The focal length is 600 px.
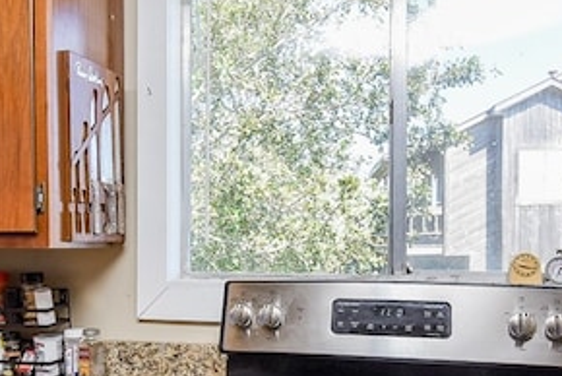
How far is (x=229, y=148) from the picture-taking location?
164cm

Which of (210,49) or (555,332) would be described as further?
(210,49)

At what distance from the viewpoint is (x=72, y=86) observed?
135cm

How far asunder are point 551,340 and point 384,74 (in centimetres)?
75

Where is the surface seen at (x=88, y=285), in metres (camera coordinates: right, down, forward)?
(-0.51, 0.26, 1.58)

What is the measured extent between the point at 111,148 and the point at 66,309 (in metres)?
0.45

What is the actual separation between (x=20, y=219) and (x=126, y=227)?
33 centimetres

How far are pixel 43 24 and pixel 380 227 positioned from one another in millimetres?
885

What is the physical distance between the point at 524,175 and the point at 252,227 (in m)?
0.68

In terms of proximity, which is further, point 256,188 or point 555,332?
point 256,188

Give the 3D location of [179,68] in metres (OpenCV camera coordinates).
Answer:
(-0.27, -0.31, 1.67)

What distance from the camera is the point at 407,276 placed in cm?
146

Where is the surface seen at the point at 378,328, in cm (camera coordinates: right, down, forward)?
(21, 30, 124)

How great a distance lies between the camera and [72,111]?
1.34 metres

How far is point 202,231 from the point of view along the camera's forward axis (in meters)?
1.62

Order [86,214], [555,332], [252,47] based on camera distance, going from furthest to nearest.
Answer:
[252,47] → [86,214] → [555,332]

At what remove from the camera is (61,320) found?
156 centimetres

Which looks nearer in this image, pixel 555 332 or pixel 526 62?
pixel 555 332

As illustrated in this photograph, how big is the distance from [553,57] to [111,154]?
108 centimetres

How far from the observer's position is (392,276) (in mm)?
1466

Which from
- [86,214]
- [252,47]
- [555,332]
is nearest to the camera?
[555,332]

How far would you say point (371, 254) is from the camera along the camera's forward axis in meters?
1.51

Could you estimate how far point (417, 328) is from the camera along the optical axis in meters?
1.23
